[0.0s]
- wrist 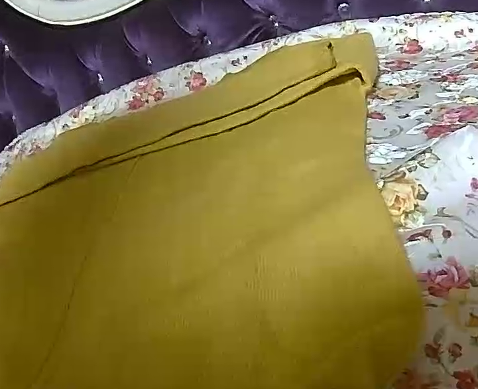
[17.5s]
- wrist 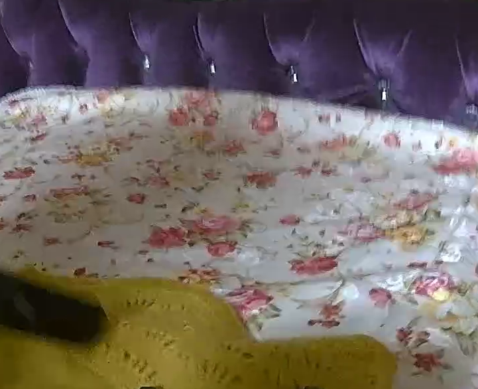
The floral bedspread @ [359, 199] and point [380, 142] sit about 10.8 cm from each other.
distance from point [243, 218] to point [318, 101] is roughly 23.7 cm
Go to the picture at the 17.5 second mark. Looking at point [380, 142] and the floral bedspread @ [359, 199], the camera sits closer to the floral bedspread @ [359, 199].
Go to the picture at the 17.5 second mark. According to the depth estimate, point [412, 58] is 45.0 cm from the camera.
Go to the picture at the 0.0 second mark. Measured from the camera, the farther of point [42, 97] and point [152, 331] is point [42, 97].
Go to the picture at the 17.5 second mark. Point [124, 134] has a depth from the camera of 45.7 cm.
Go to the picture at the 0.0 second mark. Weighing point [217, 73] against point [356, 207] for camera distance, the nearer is point [356, 207].
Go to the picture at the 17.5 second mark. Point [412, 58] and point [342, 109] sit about 8.9 cm from each other.
